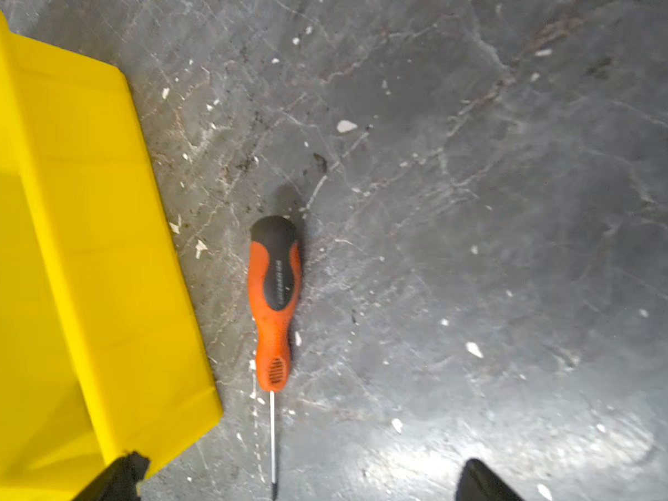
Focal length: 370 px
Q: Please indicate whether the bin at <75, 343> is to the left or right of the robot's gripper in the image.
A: Left.
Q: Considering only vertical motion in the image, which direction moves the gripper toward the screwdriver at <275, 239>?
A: Up.
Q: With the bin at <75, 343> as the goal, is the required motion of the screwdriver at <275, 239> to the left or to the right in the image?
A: Left.
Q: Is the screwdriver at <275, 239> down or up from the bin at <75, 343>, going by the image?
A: Up.
